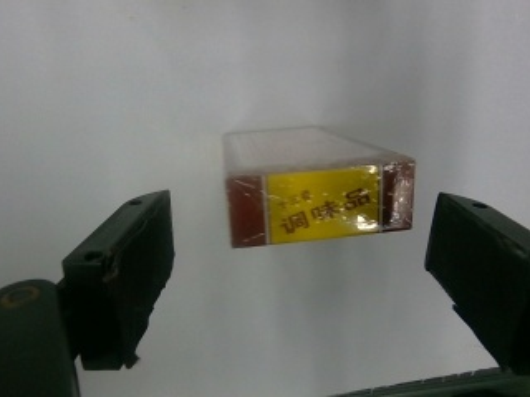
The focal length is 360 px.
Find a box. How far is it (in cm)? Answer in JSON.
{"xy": [320, 186], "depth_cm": 10.8}
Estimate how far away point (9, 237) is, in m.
0.220
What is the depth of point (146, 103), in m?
0.209
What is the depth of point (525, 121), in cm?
23.7
